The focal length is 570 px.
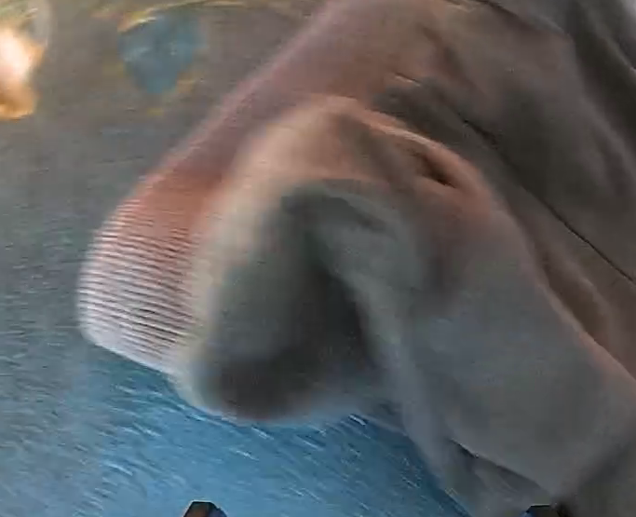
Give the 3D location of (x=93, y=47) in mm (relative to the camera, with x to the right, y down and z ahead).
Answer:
(-93, -90, 216)

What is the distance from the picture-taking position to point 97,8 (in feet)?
0.74

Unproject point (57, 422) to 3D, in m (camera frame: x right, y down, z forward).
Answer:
(-0.079, 0.046, 0.155)

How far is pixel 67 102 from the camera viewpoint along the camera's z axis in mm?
201

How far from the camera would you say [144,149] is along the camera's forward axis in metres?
0.20

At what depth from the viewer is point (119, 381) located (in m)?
0.17

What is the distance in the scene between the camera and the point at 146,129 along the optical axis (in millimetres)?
206

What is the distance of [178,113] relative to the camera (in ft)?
0.70

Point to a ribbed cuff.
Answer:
(142, 275)

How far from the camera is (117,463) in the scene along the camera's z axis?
156 millimetres

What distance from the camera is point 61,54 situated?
8.24 inches
